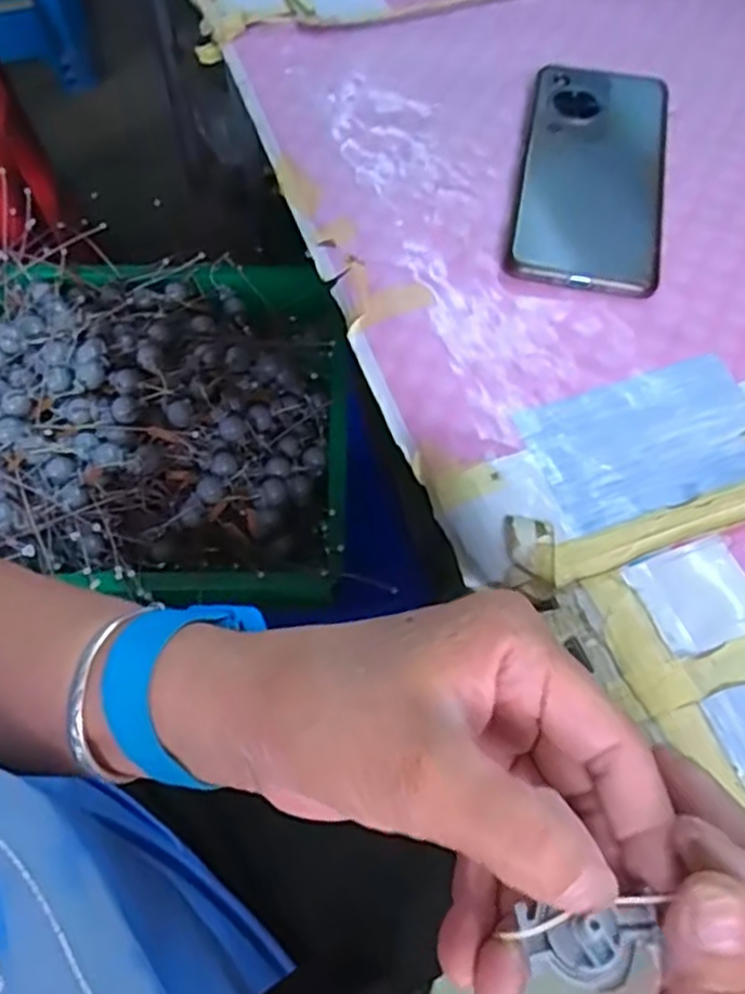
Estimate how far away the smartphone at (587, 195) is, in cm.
41.7
